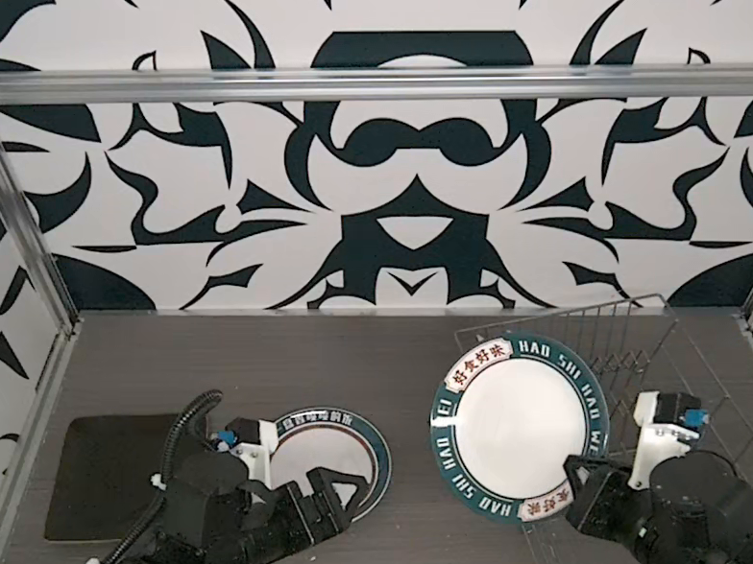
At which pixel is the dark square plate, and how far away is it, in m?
(84, 444), 1.049 m
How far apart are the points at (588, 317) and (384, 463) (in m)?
0.383
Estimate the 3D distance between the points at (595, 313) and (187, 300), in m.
0.687
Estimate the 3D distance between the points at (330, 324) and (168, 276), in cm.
28.7
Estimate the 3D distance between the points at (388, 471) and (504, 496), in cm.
26.4
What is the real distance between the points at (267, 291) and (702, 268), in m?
0.742
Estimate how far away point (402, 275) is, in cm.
124.4
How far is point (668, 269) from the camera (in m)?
1.232
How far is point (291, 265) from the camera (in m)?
1.218
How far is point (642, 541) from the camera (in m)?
0.608
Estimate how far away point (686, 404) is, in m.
0.634
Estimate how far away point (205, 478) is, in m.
0.610
